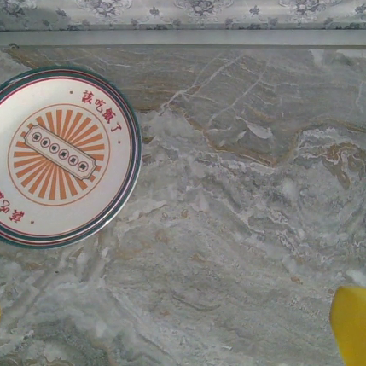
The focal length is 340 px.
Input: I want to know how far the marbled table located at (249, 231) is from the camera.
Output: Its depth is about 34.6 centimetres.
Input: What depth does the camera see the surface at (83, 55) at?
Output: The camera is 39.9 centimetres from the surface at (83, 55).
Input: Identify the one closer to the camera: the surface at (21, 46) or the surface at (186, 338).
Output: the surface at (186, 338)
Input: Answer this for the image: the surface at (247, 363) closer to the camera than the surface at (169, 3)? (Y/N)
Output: Y
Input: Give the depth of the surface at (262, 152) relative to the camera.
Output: Estimated at 36.5 centimetres.
